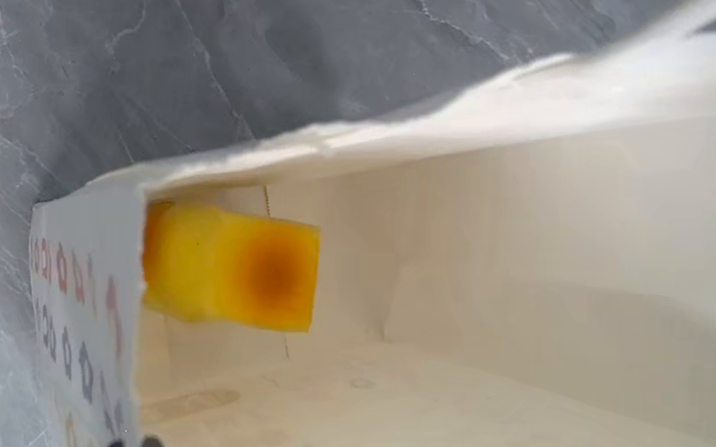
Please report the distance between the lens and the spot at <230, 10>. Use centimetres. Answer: ~35.7 cm
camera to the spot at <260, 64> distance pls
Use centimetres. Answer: ~36.8 cm
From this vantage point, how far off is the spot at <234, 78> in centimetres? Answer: ~35.8 cm
